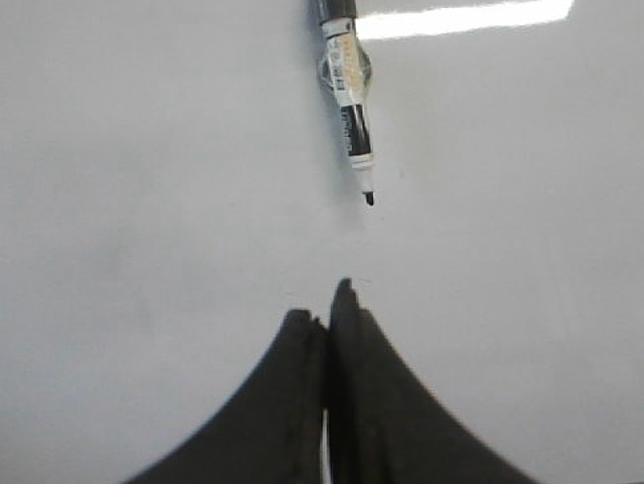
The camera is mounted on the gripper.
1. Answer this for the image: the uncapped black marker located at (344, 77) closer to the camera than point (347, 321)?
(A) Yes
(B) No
B
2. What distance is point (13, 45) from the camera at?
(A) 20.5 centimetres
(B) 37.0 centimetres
B
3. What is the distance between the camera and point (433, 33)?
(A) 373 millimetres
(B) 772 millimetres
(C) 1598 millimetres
A
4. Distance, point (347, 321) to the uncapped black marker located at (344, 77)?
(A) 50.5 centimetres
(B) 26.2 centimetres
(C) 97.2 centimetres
B
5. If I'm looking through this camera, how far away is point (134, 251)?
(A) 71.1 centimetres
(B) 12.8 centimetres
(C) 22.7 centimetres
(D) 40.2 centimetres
D
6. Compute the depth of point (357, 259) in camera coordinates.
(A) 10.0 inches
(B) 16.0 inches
B
